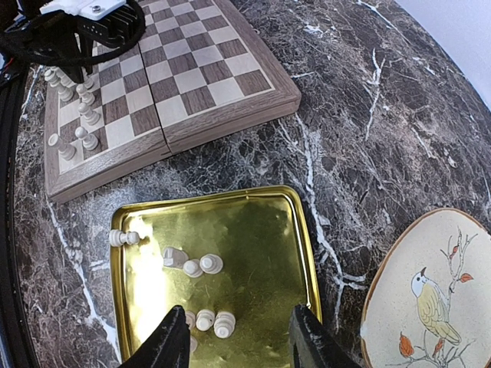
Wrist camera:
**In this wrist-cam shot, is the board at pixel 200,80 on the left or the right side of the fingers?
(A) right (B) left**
(B) left

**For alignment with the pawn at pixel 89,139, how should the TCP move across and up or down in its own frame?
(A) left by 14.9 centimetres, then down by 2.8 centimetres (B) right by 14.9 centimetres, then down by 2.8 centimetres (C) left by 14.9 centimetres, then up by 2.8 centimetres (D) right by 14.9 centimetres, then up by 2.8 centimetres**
(C) left by 14.9 centimetres, then up by 2.8 centimetres

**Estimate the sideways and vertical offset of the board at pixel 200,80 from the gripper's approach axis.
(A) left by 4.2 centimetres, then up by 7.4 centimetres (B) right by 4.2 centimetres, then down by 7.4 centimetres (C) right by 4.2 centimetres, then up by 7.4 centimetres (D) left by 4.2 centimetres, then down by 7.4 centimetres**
(A) left by 4.2 centimetres, then up by 7.4 centimetres

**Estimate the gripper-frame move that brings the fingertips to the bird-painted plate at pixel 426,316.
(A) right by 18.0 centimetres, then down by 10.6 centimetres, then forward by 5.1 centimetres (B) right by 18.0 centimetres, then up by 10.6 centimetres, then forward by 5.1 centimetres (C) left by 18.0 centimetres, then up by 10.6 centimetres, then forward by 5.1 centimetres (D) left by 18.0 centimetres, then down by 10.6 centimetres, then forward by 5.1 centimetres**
(A) right by 18.0 centimetres, then down by 10.6 centimetres, then forward by 5.1 centimetres

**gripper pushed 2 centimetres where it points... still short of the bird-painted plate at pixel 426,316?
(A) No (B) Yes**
(B) Yes

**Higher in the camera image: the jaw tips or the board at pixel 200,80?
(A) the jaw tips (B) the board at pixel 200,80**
(B) the board at pixel 200,80

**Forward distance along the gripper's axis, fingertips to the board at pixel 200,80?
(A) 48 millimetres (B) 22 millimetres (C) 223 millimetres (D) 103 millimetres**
(C) 223 millimetres

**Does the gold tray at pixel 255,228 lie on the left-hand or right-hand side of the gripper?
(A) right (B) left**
(A) right

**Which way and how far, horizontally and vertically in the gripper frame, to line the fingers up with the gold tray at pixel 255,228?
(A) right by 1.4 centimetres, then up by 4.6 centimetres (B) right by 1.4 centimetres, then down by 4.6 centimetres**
(B) right by 1.4 centimetres, then down by 4.6 centimetres

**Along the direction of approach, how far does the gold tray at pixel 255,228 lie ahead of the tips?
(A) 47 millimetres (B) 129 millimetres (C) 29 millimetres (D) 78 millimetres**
(B) 129 millimetres

